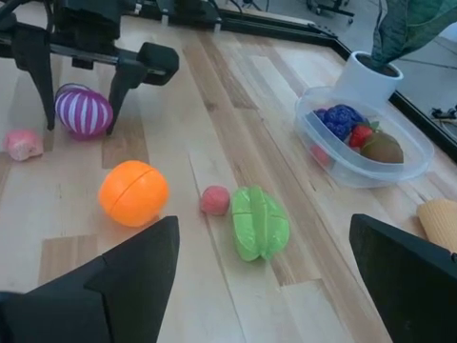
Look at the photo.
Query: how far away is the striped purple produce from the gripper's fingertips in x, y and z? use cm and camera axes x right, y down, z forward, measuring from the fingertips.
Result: (-15.3, -7.8, 17.9)
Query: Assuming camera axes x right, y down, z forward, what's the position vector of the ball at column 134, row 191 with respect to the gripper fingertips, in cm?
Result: (-8.7, -0.5, 12.3)
